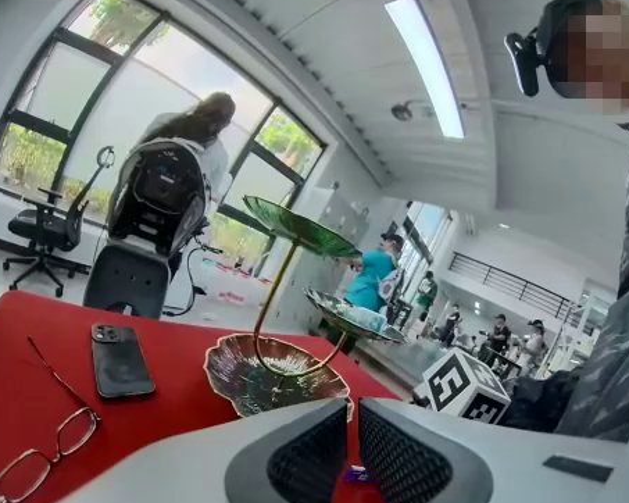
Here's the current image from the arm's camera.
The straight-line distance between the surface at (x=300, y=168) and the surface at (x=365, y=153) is one hundred two centimetres.
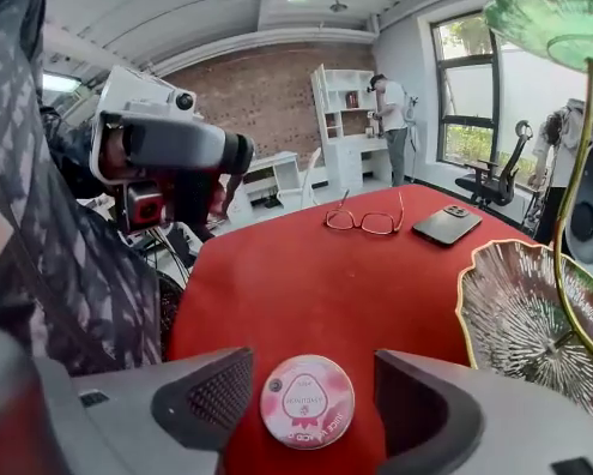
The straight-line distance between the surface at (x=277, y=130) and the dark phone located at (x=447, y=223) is three hundred twenty-five centimetres.
